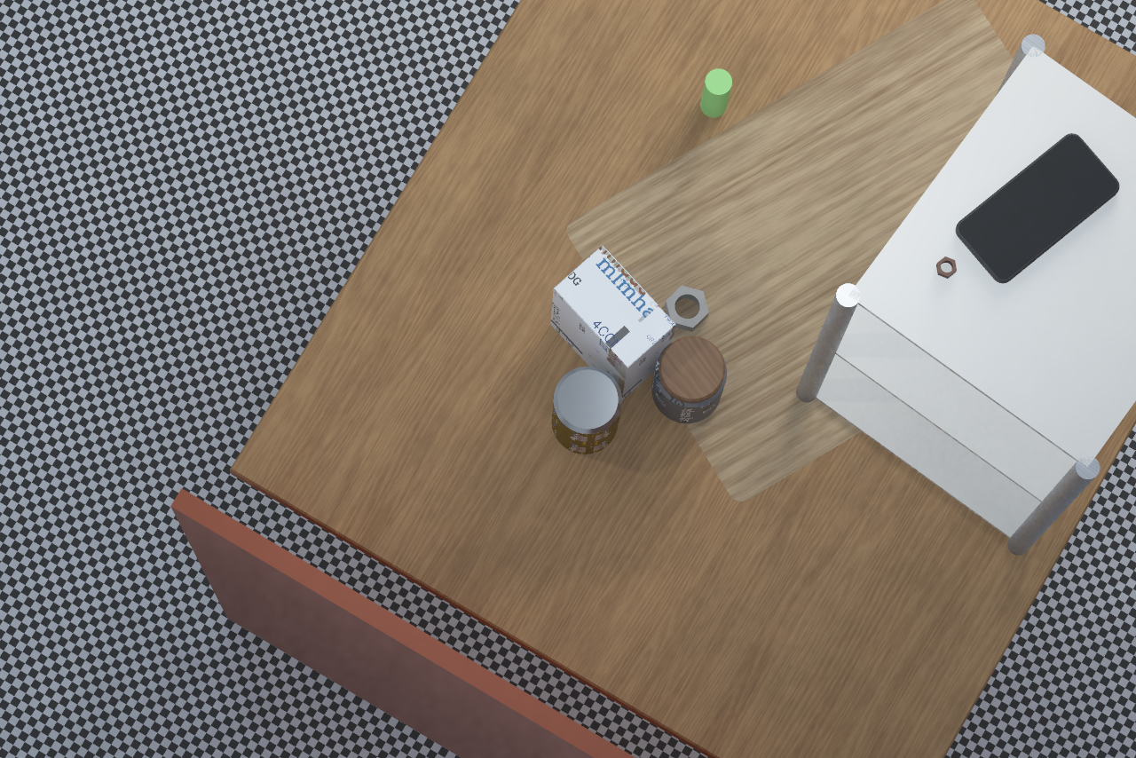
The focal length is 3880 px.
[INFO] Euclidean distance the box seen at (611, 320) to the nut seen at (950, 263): 0.41 m
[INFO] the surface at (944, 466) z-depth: 3.83 m
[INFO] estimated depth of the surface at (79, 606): 4.48 m
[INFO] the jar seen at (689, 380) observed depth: 3.74 m
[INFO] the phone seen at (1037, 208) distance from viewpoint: 3.42 m
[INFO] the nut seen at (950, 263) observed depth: 3.41 m
